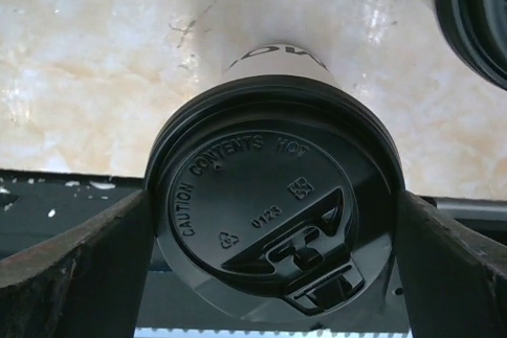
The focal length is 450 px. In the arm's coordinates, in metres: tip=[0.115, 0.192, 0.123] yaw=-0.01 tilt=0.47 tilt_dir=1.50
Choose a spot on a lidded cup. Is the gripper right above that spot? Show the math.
Lidded cup: pixel (266, 181)
Going straight down, the gripper lands at: (274, 199)
Error right in the picture ~ -0.002 m
Error up in the picture ~ 0.013 m
Picture right, in the arm's axes = (cos(yaw), sin(yaw)) = (cos(-0.01), sin(-0.01)) = (1.000, -0.010)
Picture up, in the arm's axes = (-sin(yaw), cos(yaw)) = (0.010, 1.000)
Move = error right * picture right + error up * picture up = -0.002 * (1.000, -0.010) + 0.013 * (0.010, 1.000) = (-0.002, 0.013) m
New position = tip + move = (0.115, 0.192) + (-0.002, 0.013) = (0.113, 0.205) m
Length of the move = sqrt((-0.002)**2 + 0.013**2) = 0.013 m
Lined up (within 0.02 m)? 0.013 < 0.02, so yes
